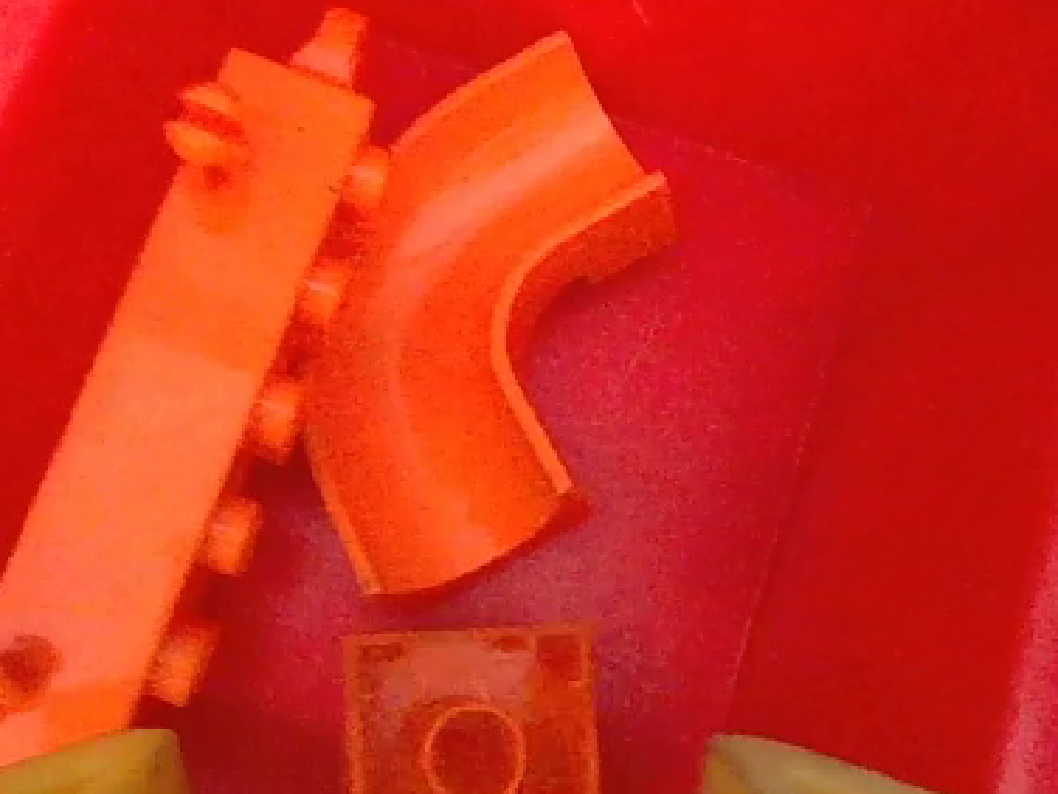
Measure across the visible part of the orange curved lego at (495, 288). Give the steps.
Physical span ≈ 7.8 cm
Edge pixels: (377, 590), (581, 69)
Apparent span = √((581 − 377)² + (590 − 69)²) = 560 px
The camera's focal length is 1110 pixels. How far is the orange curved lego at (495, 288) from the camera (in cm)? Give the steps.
Distance = focal length × physical span / apparent span = 1110 × 7.8 / 560 = 15.5 cm
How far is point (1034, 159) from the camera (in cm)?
12.7
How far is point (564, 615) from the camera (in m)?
0.164
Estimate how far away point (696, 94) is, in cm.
16.6
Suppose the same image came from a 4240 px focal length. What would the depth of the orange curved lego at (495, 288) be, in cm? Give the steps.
Distance = focal length × physical span / apparent span = 4240 × 7.8 / 560 = 59.1 cm
